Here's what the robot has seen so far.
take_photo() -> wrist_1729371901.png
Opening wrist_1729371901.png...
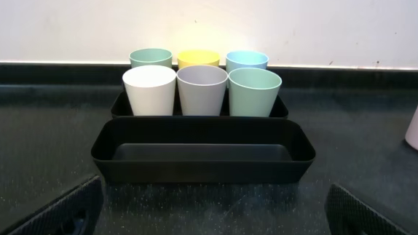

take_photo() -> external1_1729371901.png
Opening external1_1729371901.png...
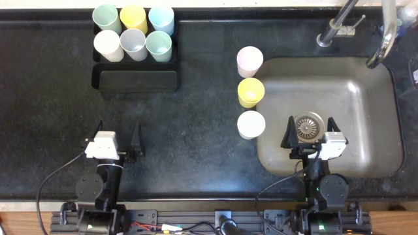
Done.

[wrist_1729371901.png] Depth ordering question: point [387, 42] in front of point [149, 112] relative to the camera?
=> no
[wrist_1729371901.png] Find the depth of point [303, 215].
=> About 26.9 centimetres.
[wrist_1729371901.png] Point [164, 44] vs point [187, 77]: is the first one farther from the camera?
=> yes
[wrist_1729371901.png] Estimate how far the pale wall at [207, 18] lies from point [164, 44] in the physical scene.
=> Straight line: 11.4 centimetres.
